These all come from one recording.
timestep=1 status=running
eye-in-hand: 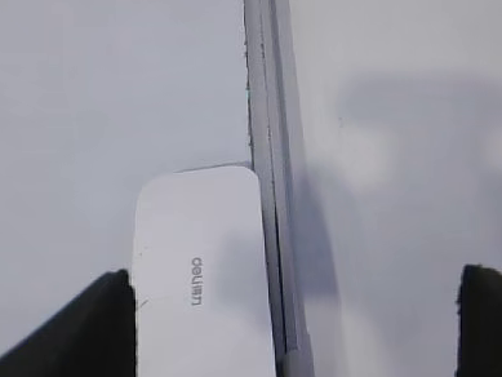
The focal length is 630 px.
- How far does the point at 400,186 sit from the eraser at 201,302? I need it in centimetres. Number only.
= 11.9
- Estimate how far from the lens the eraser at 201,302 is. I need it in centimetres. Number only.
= 30.3
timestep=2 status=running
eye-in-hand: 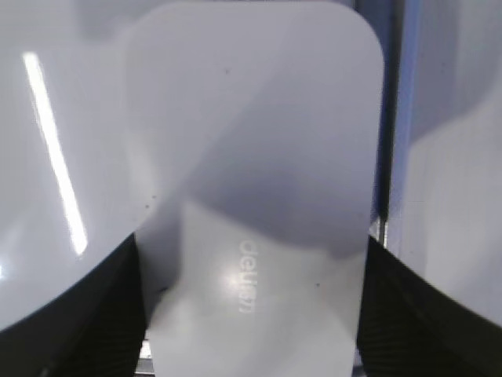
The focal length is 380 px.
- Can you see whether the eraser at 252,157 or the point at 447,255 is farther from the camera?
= point at 447,255
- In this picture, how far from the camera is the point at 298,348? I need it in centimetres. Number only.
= 10.9
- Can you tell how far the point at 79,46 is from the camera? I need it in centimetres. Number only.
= 12.8
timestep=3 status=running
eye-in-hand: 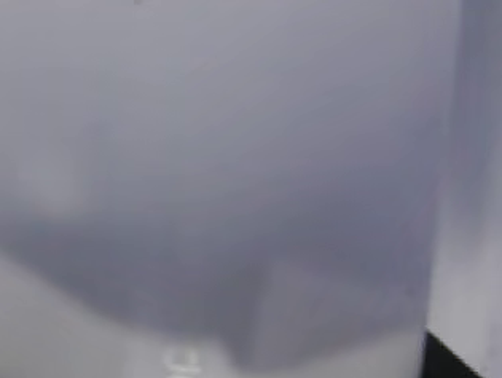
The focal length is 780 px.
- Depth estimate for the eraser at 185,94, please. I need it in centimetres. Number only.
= 8.8
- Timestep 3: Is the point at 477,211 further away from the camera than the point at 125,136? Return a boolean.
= true
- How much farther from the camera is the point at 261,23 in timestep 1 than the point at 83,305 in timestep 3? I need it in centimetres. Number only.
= 30.0
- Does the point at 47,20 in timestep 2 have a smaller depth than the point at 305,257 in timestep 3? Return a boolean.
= false
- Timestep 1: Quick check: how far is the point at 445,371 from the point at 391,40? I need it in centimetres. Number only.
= 20.3
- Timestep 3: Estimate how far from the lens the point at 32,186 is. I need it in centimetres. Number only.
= 9.1
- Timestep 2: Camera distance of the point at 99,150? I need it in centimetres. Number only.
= 14.1
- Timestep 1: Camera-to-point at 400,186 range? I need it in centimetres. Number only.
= 33.0
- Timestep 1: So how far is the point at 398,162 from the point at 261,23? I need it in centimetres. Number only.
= 12.9
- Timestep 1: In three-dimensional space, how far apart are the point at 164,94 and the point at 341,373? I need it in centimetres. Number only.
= 18.9
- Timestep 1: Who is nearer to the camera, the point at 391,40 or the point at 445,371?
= point at 445,371
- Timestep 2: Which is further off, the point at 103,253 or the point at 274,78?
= point at 103,253
